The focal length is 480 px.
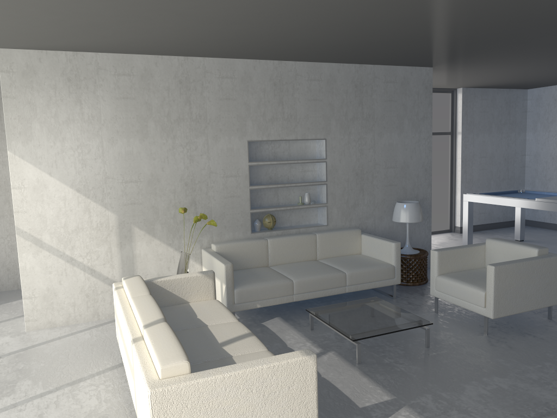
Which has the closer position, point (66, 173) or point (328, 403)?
point (328, 403)

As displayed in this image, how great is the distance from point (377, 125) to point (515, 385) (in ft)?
10.9

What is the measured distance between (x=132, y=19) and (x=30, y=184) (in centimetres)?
187

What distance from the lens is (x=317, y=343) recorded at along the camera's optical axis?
12.8 feet

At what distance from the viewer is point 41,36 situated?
147 inches

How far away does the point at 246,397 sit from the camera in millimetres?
2204

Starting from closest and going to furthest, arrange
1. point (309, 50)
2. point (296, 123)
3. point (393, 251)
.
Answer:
point (309, 50)
point (393, 251)
point (296, 123)

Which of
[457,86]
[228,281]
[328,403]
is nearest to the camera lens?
[328,403]

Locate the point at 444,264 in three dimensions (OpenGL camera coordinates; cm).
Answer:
(154, -52, -449)

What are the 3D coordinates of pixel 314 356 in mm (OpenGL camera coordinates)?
(172, -712, -2325)

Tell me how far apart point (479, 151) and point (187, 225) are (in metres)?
5.82

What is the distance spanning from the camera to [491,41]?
14.7 ft

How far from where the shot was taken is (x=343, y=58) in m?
5.09

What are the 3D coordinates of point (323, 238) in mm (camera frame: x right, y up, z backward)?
(494, -322, -5244)

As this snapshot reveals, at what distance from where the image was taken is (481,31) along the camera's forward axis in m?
4.04

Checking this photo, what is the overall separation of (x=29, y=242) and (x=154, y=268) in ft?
3.75

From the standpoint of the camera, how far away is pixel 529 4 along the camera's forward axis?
3.29 metres

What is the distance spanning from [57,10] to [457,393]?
3526 millimetres

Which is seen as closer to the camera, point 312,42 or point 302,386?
point 302,386

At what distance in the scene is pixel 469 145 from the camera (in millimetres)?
8351

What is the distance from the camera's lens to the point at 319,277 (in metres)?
4.58

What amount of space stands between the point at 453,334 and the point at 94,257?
3.29 meters
